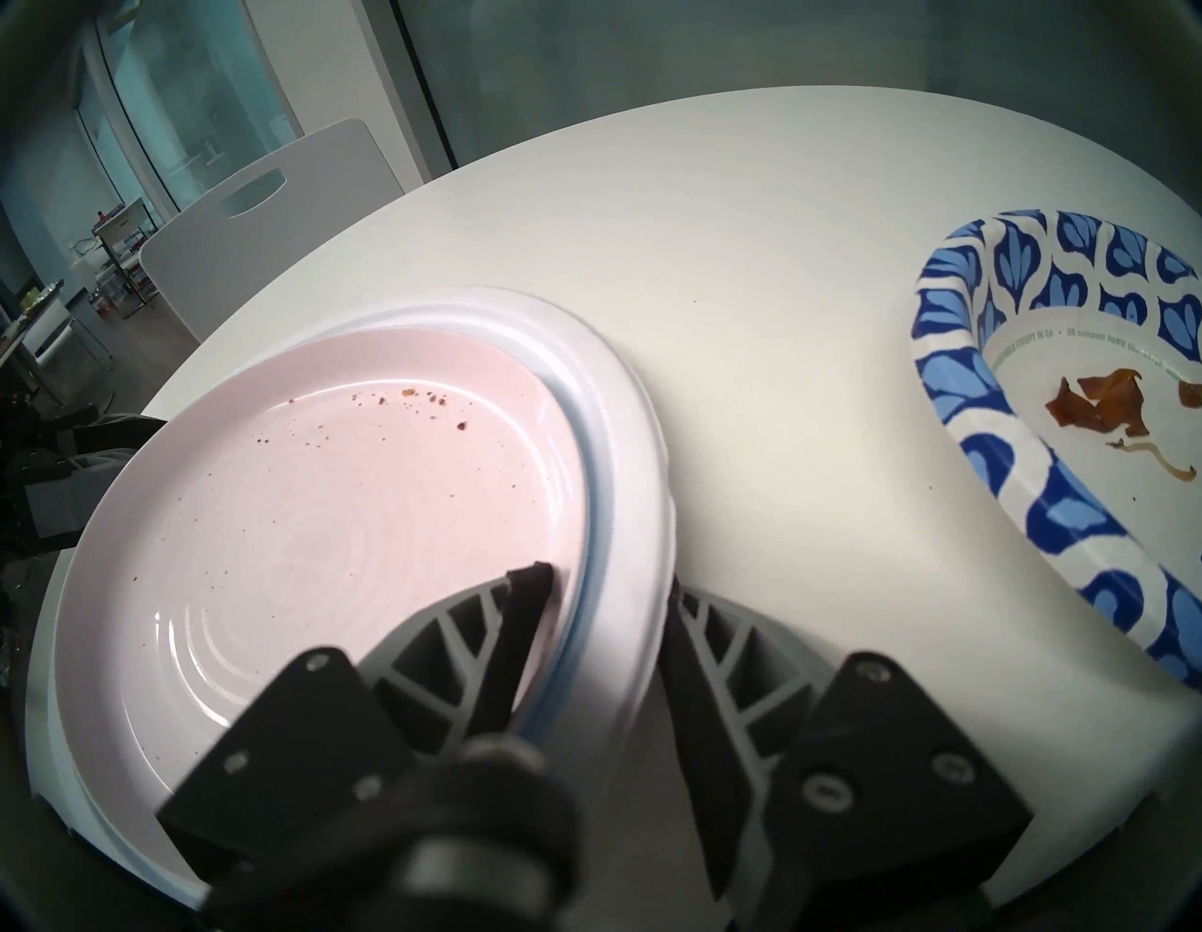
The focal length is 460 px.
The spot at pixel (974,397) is 4 centimeters above the table.
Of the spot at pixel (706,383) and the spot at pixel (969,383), the spot at pixel (706,383) is lower.
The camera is 12 centimeters above the table.
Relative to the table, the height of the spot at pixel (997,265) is 3 centimeters.
